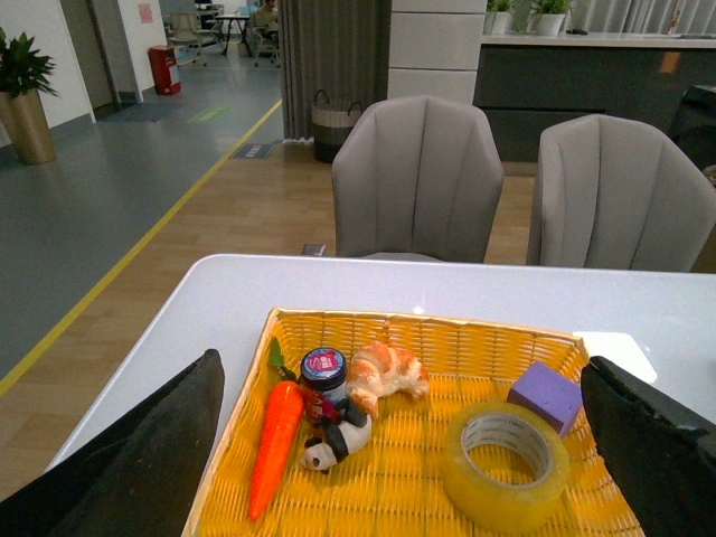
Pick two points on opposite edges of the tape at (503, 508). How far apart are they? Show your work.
True span ~ 10.6 cm
Edge pixels: (443, 456), (568, 479)
Span in pixels = sqrt((568 - 443)**2 + (479 - 456)**2) = 127 px
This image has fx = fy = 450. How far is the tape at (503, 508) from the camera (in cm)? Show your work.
Distance = focal length * true span / span in pixels = 450 * 10.6 / 127 = 37.6 cm
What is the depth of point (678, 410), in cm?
7.8
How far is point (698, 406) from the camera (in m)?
0.515
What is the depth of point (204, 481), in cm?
35.5
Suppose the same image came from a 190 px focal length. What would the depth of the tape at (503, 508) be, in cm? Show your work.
Distance = focal length * true span / span in pixels = 190 * 10.6 / 127 = 15.9 cm
